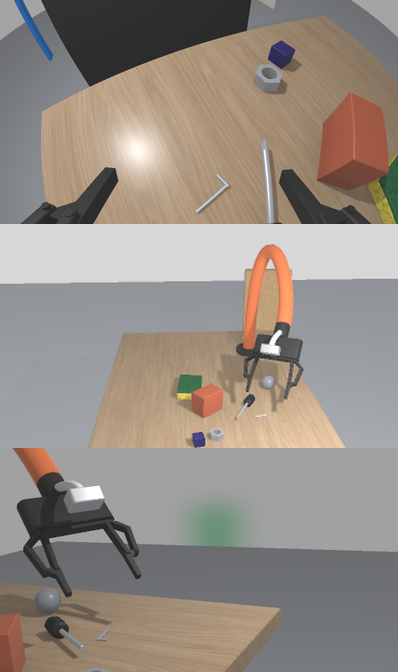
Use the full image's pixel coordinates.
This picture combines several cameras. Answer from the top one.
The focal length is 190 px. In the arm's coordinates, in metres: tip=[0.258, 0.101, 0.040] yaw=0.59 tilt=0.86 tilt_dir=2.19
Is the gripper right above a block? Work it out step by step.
Block: pixel (353, 144)
Where the gripper would land if lowered vertically: (200, 196)
Offset right in the image: about 0.127 m
Offset up in the image: about 0.020 m
Image right, in the arm's axes = (cos(yaw), sin(yaw)) = (cos(0.59), sin(0.59)) = (0.831, 0.556)
Image up, in the arm's axes = (-sin(yaw), cos(yaw)) = (-0.556, 0.831)
Move = offset right * image right + offset up * image up = 0.127 * (0.831, 0.556) + 0.020 * (-0.556, 0.831) = (0.094, 0.087) m
Target = tip + move = (0.258, 0.101) + (0.094, 0.087) = (0.352, 0.188) m
Length of the move = sqrt(0.094^2 + 0.087^2) = 0.128 m
Lined up (within 0.02 m)? 0.128 >= 0.02, so no
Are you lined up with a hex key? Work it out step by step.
Hex key: pixel (215, 194)
Where the gripper would land if lowered vertically: (200, 196)
Offset right in the image: about 0.013 m
Offset up in the image: about 0.002 m
Image right, in the arm's axes = (cos(yaw), sin(yaw)) = (cos(0.59), sin(0.59)) = (0.831, 0.556)
Image up, in the arm's axes = (-sin(yaw), cos(yaw)) = (-0.556, 0.831)
Move = offset right * image right + offset up * image up = 0.013 * (0.831, 0.556) + 0.002 * (-0.556, 0.831) = (0.010, 0.009) m
Target = tip + move = (0.258, 0.101) + (0.010, 0.009) = (0.268, 0.110) m
Length of the move = sqrt(0.010^2 + 0.009^2) = 0.013 m
Lined up (within 0.02 m)? 0.013 < 0.02, so yes
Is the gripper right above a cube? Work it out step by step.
Cube: pixel (281, 54)
Where the gripper would land if lowered vertically: (200, 196)
Offset right in the image: about 0.110 m
Offset up in the image: about 0.171 m
Image right, in the arm's axes = (cos(yaw), sin(yaw)) = (cos(0.59), sin(0.59)) = (0.831, 0.556)
Image up, in the arm's axes = (-sin(yaw), cos(yaw)) = (-0.556, 0.831)
Move = offset right * image right + offset up * image up = 0.110 * (0.831, 0.556) + 0.171 * (-0.556, 0.831) = (-0.004, 0.203) m
Target = tip + move = (0.258, 0.101) + (-0.004, 0.203) = (0.254, 0.304) m
Length of the move = sqrt((-0.004)^2 + 0.203^2) = 0.203 m
Lined up (within 0.02 m)? 0.203 >= 0.02, so no
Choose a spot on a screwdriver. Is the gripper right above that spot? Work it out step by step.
Screwdriver: pixel (268, 183)
Where the gripper would land if lowered vertically: (200, 196)
Offset right in the image: about 0.060 m
Offset up in the image: about 0.007 m
Image right, in the arm's axes = (cos(yaw), sin(yaw)) = (cos(0.59), sin(0.59)) = (0.831, 0.556)
Image up, in the arm's axes = (-sin(yaw), cos(yaw)) = (-0.556, 0.831)
Move = offset right * image right + offset up * image up = 0.060 * (0.831, 0.556) + 0.007 * (-0.556, 0.831) = (0.046, 0.039) m
Target = tip + move = (0.258, 0.101) + (0.046, 0.039) = (0.304, 0.140) m
Length of the move = sqrt(0.046^2 + 0.039^2) = 0.060 m
Lined up (within 0.02 m)? 0.060 >= 0.02, so no
